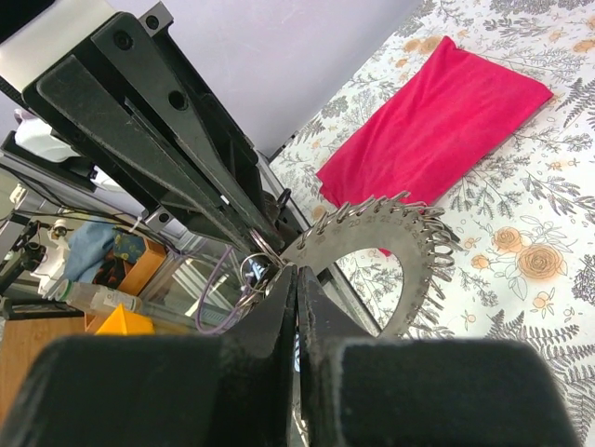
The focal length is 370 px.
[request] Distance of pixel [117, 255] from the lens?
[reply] 89.3 cm.
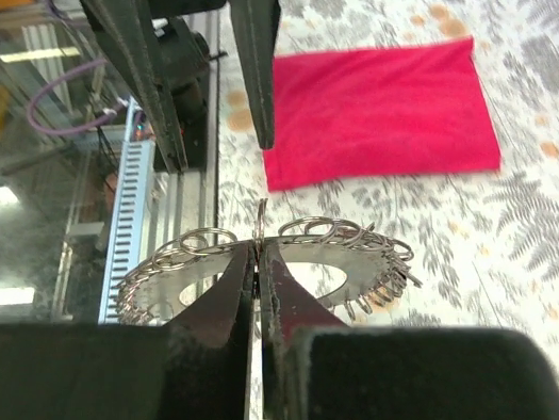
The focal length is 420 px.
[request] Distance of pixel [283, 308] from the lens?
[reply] 8.7 cm.
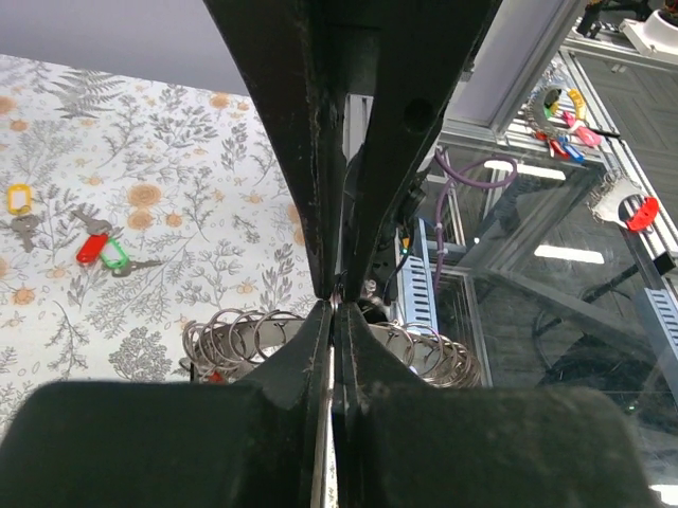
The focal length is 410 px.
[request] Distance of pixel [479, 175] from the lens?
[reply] 68.9 cm.
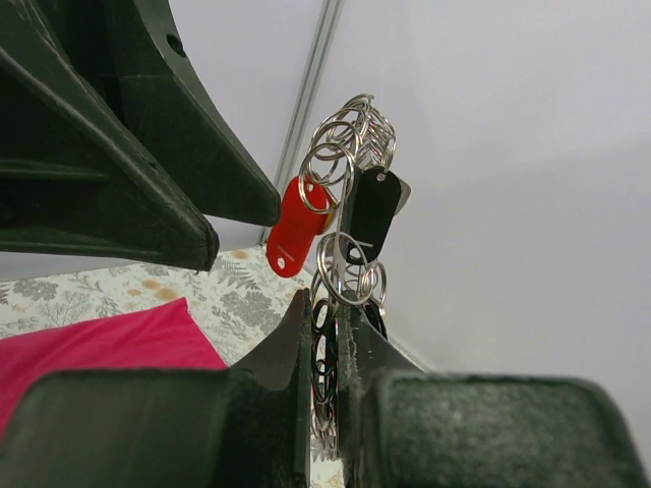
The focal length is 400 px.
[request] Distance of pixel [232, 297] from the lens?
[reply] 78.0 cm.
